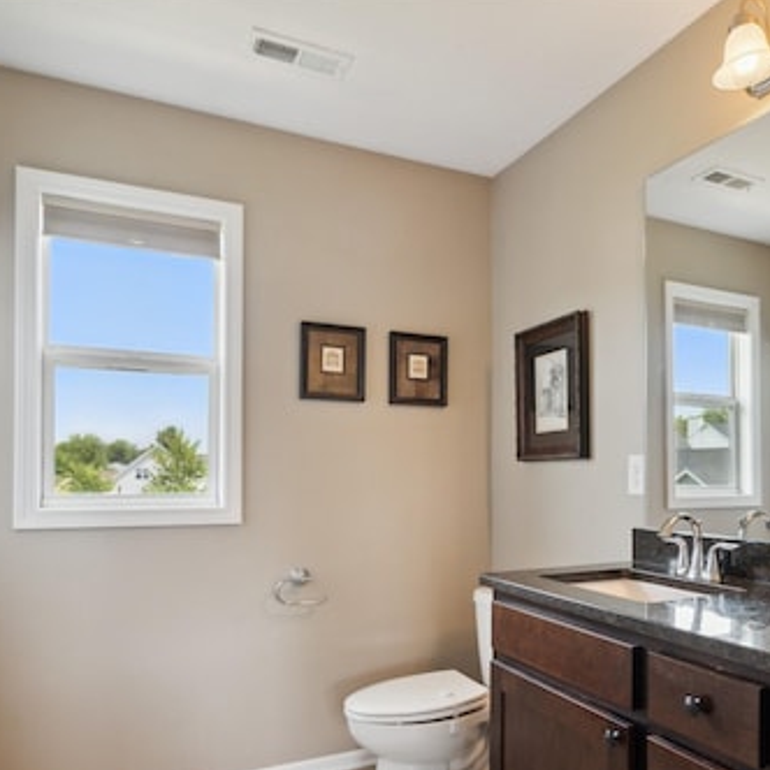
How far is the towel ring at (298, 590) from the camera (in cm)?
261.9
